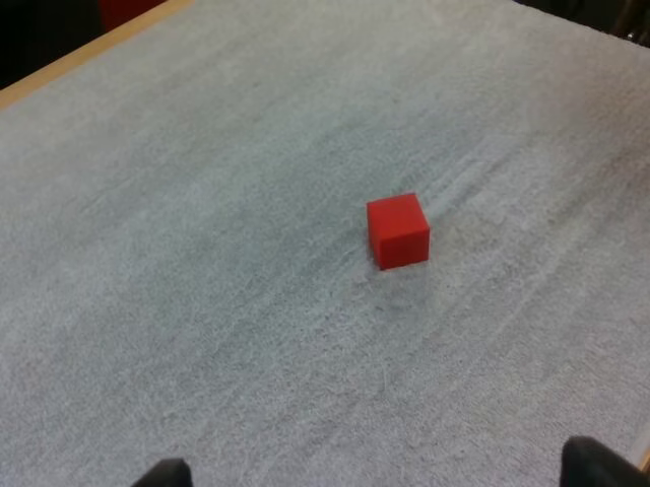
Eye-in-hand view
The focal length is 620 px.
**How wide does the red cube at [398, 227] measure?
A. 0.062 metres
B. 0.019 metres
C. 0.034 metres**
C

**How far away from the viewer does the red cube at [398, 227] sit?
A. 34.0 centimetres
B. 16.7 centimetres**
A

